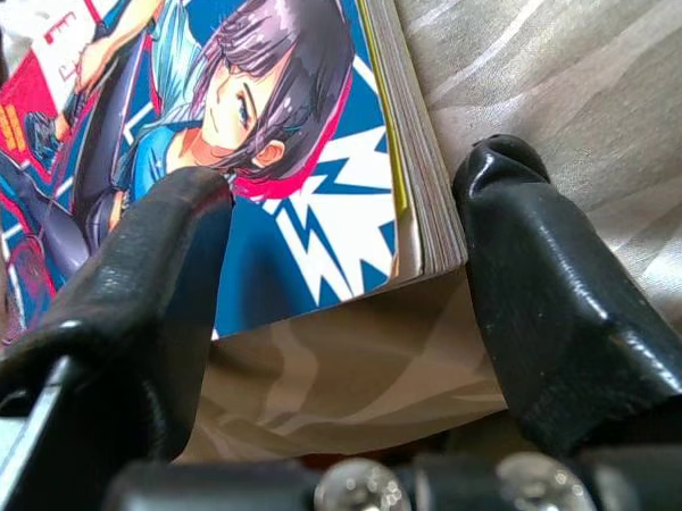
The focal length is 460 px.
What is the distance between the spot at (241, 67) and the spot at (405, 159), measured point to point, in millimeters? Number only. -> 59
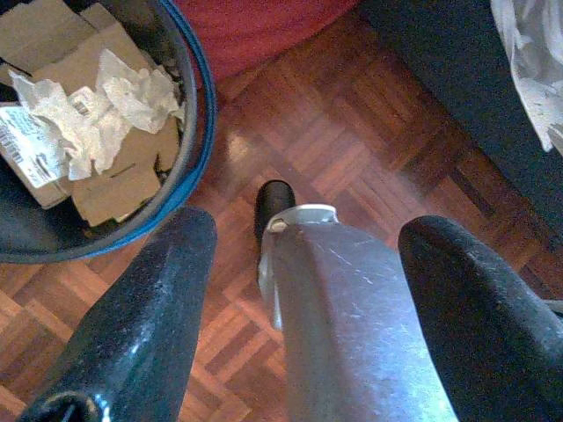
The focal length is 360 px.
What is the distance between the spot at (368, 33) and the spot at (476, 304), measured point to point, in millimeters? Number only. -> 653
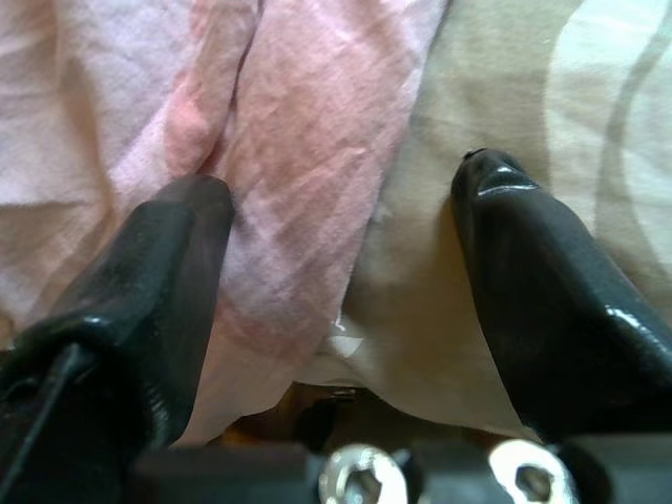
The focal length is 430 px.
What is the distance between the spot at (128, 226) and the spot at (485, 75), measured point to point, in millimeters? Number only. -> 80
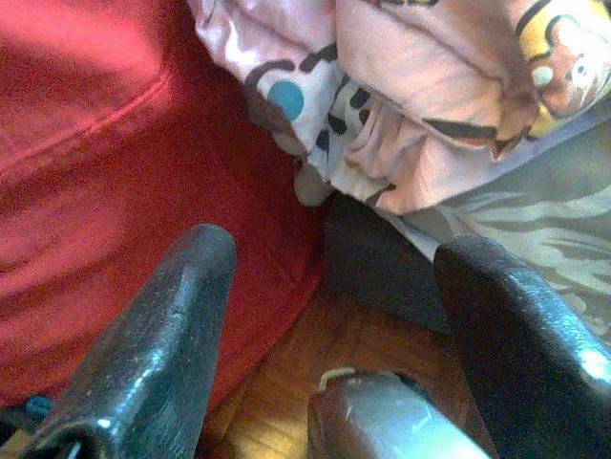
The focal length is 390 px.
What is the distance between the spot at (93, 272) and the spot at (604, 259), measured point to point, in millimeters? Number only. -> 400
